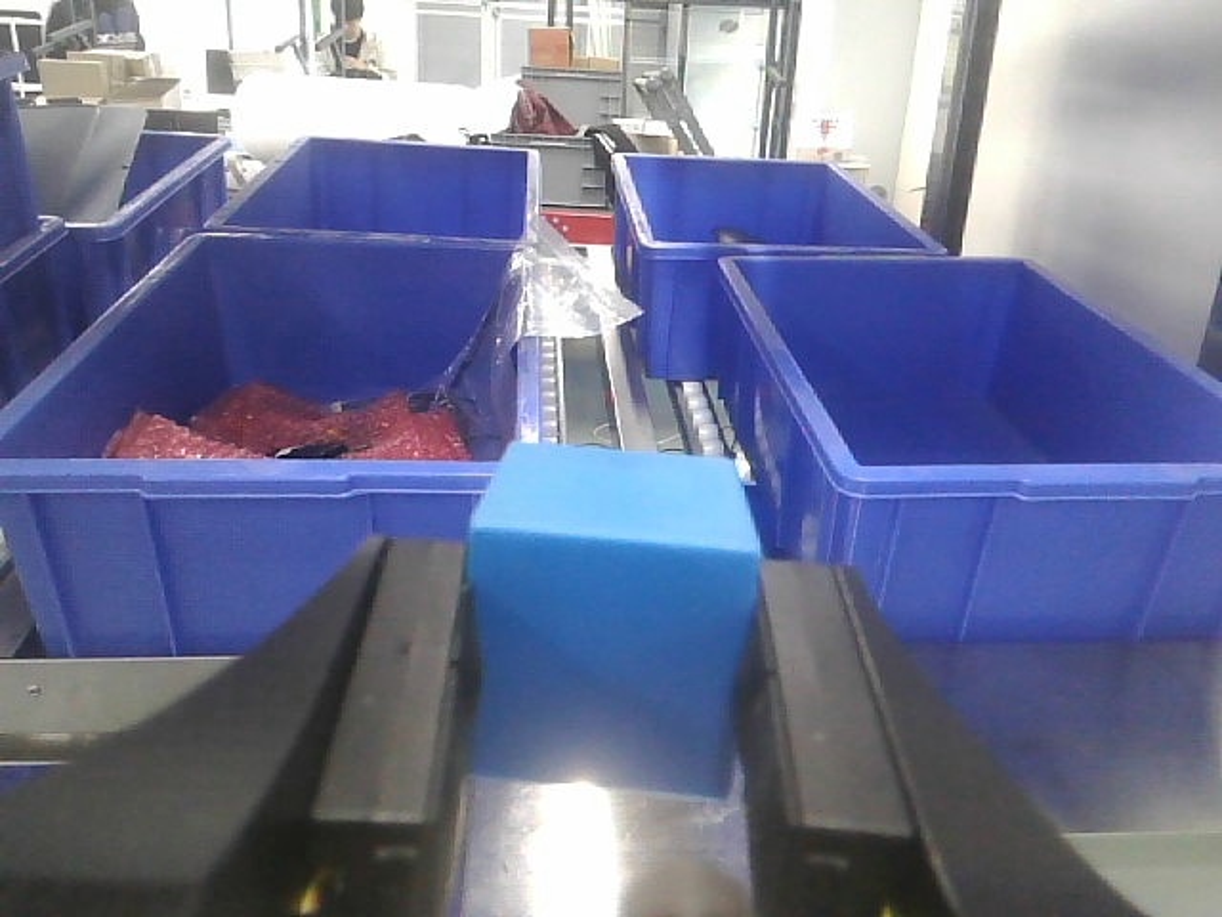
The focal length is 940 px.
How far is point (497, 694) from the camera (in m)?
0.114
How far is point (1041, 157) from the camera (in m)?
1.209
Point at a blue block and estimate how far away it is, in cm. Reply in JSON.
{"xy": [613, 562], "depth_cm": 10.4}
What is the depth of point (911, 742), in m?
0.083
